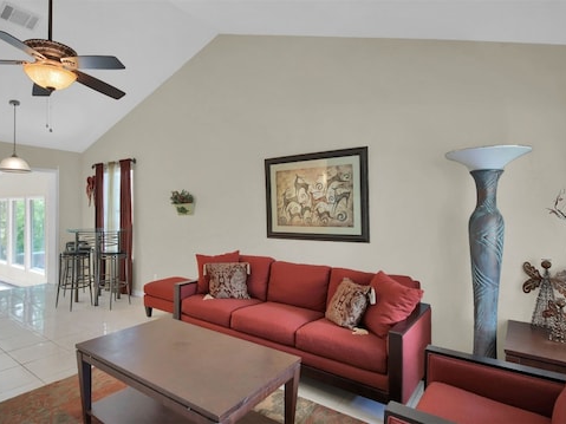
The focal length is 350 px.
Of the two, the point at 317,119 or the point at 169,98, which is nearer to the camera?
the point at 317,119

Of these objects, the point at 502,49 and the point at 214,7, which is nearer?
the point at 502,49

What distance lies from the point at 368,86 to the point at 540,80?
1296 millimetres

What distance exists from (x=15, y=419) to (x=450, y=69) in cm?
421

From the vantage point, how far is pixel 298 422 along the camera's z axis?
231 centimetres

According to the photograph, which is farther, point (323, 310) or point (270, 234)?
point (270, 234)

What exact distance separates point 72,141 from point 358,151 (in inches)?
211

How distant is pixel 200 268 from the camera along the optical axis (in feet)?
12.7

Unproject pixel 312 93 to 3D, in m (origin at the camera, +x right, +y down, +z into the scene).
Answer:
(0.30, -1.26, 3.75)

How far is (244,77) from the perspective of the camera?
4.22 m

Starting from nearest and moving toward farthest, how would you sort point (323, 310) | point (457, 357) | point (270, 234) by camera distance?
point (457, 357) < point (323, 310) < point (270, 234)

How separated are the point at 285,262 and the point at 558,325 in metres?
2.15

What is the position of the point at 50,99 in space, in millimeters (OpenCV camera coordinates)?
(-3391, -1635, 4729)

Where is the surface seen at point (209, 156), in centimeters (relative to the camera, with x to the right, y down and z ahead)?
(-99, -74, 457)

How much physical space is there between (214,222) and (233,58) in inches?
82.2

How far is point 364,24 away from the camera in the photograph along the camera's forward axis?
3.16 meters

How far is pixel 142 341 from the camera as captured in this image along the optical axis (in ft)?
7.46

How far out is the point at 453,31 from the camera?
2934mm

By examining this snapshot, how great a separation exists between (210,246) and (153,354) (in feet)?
8.35

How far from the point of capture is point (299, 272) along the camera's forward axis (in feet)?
11.3

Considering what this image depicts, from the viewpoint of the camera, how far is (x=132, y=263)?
18.2ft

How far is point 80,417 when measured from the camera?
7.24 feet

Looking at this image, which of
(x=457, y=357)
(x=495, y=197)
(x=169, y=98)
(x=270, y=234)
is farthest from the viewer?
(x=169, y=98)
